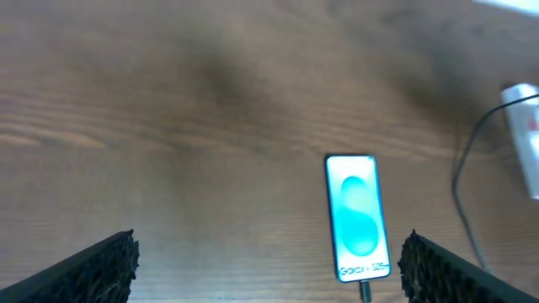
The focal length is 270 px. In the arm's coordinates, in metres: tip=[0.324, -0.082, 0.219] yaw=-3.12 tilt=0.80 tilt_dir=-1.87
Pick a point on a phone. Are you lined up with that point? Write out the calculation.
Phone: at (356, 214)
Where the gripper would land if lowered vertically: (208, 237)
Offset right in the image ≈ 0.185 m
Offset up in the image ≈ 0.029 m
Image right, in the arm's axes = (cos(yaw), sin(yaw)) = (cos(-3.12), sin(-3.12)) = (-1.000, -0.022)
Image up, in the arm's axes = (-sin(yaw), cos(yaw)) = (0.022, -1.000)
Move = offset right · image right + offset up · image up = 0.185 · (-1.000, -0.022) + 0.029 · (0.022, -1.000) = (-0.184, -0.033) m
New position = tip + move = (0.324, -0.082) + (-0.184, -0.033) = (0.140, -0.115) m
Distance to move = √((-0.184)² + (-0.033)²) = 0.187 m
Lined up (within 0.02 m)? 0.187 ≥ 0.02, so no
